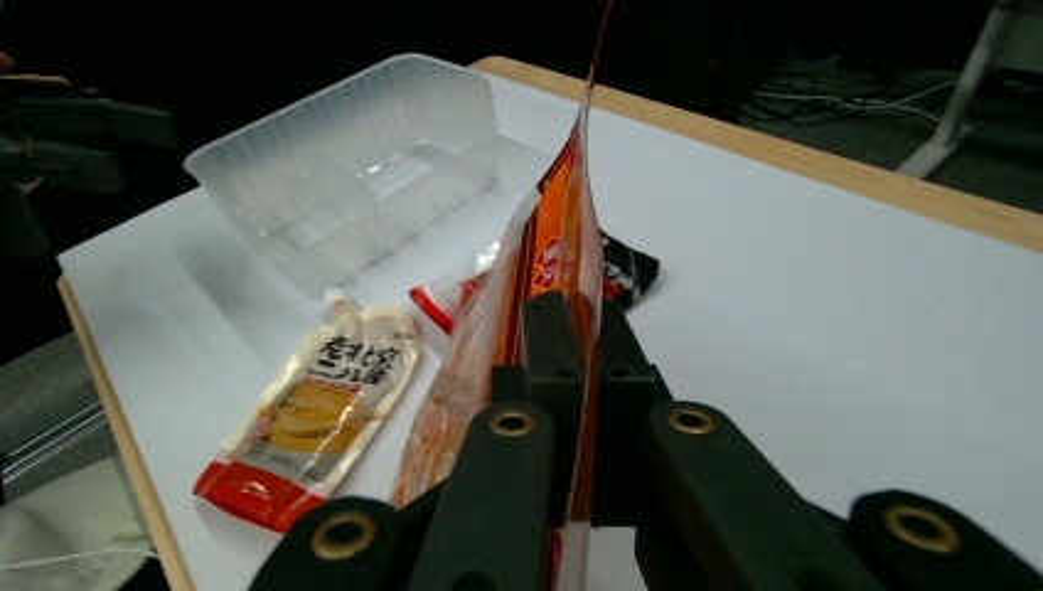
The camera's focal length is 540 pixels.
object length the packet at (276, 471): 157 millimeters
